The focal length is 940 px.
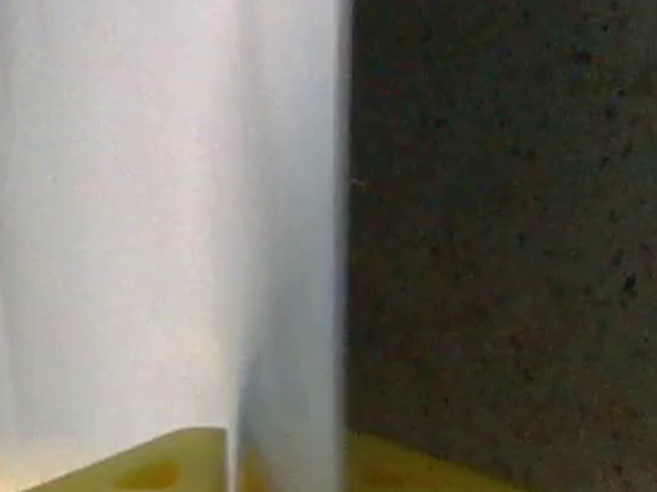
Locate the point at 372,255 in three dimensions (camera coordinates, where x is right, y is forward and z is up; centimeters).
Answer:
(0.8, 18.6, -0.1)

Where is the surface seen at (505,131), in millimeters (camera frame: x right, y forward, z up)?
(29, 154, 19)

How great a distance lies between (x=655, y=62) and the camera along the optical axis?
0.427 ft

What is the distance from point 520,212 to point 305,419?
2.97 inches

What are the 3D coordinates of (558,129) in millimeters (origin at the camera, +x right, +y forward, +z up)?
(35, 145, 18)

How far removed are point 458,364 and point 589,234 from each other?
1.49 inches

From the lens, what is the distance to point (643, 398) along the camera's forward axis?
0.455 feet

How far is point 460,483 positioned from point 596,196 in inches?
2.85

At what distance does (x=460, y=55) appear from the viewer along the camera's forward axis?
16.1cm

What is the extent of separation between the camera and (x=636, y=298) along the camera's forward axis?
0.452ft

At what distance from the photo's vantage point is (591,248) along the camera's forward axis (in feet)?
0.469

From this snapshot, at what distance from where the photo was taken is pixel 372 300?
187mm

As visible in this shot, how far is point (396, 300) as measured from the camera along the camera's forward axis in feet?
0.594

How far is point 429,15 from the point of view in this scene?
166 millimetres

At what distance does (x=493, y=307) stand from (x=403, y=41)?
51mm

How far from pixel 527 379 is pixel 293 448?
0.252 ft

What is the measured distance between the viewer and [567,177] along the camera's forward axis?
145 millimetres

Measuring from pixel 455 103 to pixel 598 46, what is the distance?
0.031 meters
